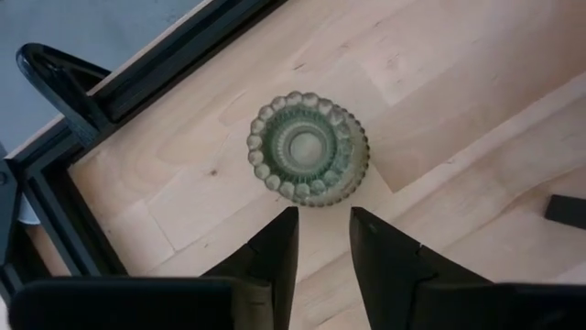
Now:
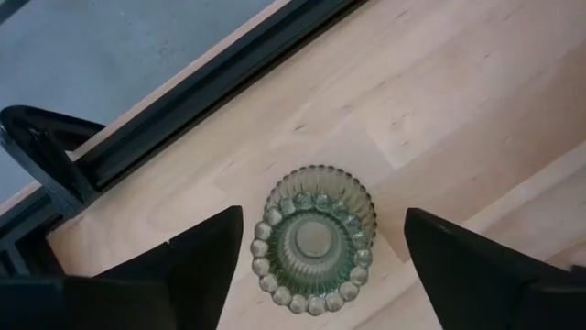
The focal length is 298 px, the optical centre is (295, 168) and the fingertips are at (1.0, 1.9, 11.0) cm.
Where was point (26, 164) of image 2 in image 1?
[47, 95]
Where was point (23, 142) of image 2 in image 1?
[44, 74]
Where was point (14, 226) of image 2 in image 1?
[40, 155]
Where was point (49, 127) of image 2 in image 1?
[66, 66]
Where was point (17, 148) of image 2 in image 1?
[39, 78]
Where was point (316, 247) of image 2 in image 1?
[309, 156]
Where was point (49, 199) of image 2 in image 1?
[70, 130]
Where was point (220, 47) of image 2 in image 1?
out of view
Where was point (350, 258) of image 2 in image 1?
[334, 155]
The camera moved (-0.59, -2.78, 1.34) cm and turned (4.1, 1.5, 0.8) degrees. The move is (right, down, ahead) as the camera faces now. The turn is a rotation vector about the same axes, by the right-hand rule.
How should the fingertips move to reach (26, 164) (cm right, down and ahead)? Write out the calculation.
In image 1: (47, 95)
Lens distortion: small
Without the rotation = (47, 95) rotated by (-4.1, -1.5, -0.8) degrees = (36, 119)
Disparity in y = 119 − 164 = -45 px
Pixels from centre = 119 − 168 = -49 px
Depth = (focal length × move down − pixels from centre × move ahead) / disparity = (298 × (-2.78) − (-49) × 1.34) / (-45) = (-828.44 − (-65.66)) / (-45) = -762.78 / (-45) = 17.0 cm
Right of the camera ≈ -15.6 cm
Down from the camera ≈ -0.2 cm
Offset = (right, down, depth) − fingertips = (-15.6, -0.2, 17.0) − (1.0, 1.9, 11.0) = (-16.6, -2.1, 6.0) cm
Between the fingers? no
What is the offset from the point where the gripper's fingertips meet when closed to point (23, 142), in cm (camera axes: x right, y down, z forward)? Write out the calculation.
In image 1: (44, 74)
Lens distortion: small
Without the rotation = (44, 74) rotated by (-4.1, -1.5, -0.8) degrees = (34, 99)
Disparity in y = 99 − 142 = -43 px
Pixels from centre = 99 − 168 = -69 px
Depth = (focal length × move down − pixels from centre × move ahead) / disparity = (298 × (-2.78) − (-69) × 1.34) / (-43) = (-828.44 − (-92.46)) / (-43) = -735.98 / (-43) = 17.1 cm
Right of the camera ≈ -15.9 cm
Down from the camera ≈ -1.5 cm
Offset = (right, down, depth) − fingertips = (-15.9, -1.5, 17.1) − (1.0, 1.9, 11.0) = (-16.9, -3.4, 6.1) cm
Between the fingers? no
